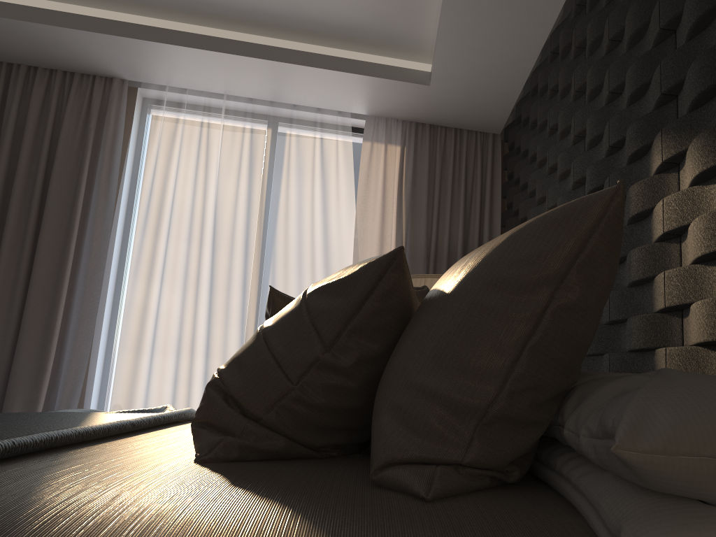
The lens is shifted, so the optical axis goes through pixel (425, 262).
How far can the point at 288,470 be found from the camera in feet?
3.33

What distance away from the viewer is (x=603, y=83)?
7.50 ft

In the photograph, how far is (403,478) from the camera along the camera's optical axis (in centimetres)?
87

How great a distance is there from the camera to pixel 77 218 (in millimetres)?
3545

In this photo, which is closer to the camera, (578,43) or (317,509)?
(317,509)

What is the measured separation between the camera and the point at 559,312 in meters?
0.94

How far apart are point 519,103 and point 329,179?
1.30 metres

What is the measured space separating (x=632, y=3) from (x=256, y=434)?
71.0 inches

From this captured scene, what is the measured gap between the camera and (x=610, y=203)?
0.93 m

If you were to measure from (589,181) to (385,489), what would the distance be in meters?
1.66

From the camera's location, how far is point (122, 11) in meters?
3.40

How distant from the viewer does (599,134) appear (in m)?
2.26

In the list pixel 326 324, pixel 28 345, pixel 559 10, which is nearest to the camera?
pixel 326 324

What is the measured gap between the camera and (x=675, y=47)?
175 centimetres

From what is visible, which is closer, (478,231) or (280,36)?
(280,36)

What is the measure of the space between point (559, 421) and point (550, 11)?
2399mm

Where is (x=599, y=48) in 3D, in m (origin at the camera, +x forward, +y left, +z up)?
(2.40, -0.68, 0.83)

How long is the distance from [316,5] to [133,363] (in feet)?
7.46

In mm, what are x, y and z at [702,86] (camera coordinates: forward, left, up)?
(1476, -665, 422)

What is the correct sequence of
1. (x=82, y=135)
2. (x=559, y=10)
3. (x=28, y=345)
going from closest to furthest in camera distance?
(x=559, y=10) → (x=28, y=345) → (x=82, y=135)

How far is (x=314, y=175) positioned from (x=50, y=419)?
2.73m

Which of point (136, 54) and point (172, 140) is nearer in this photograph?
point (136, 54)

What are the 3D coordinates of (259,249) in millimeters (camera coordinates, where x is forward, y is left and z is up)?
(3849, 1042, 82)
